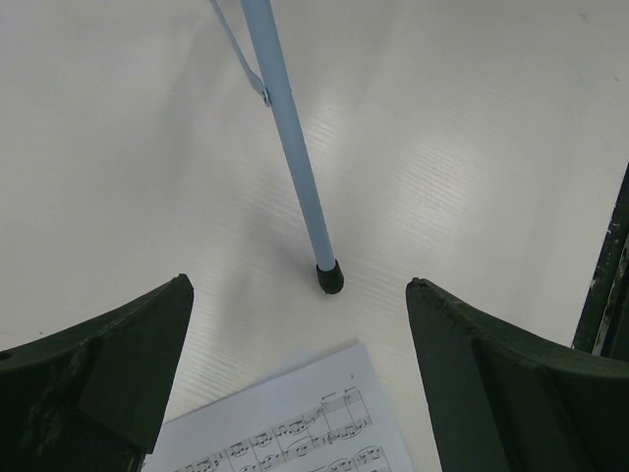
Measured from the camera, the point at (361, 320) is 0.306 m away.
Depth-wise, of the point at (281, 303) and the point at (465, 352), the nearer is the point at (465, 352).
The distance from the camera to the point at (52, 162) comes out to 0.292 m.
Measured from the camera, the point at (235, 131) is 0.311 m away.
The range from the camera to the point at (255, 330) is 0.296 m.
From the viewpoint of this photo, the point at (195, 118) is 0.308 m away.
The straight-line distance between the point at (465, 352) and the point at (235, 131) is 0.266 m.
